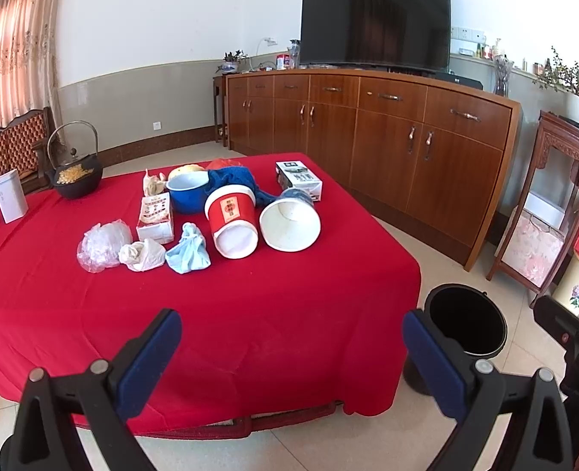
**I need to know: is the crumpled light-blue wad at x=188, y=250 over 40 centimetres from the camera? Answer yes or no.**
No

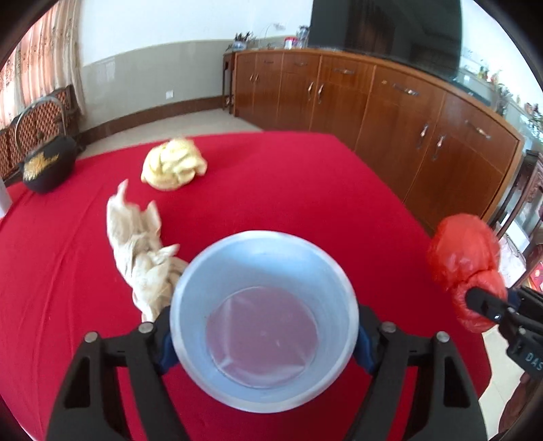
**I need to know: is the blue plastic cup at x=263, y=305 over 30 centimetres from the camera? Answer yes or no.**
No

